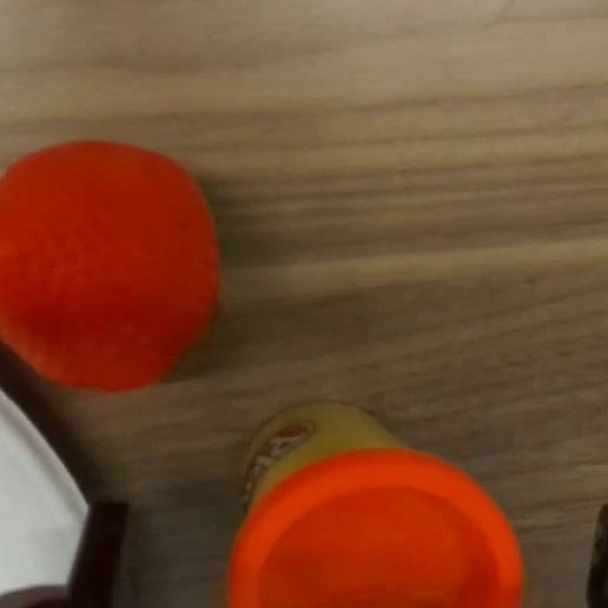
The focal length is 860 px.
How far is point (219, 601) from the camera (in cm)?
21.0
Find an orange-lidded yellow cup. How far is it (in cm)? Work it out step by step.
Pixel: (378, 560)
Endpoints: (234, 547), (521, 589)
Span in pixels = √((521 − 234)² + (589 − 547)²) = 290 px
Real span ≈ 5.0 cm
Depth = focal length × real span / span in pixels = 860 × 5.0 / 290 = 14.8 cm
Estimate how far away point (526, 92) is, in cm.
17.6
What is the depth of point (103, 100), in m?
0.173
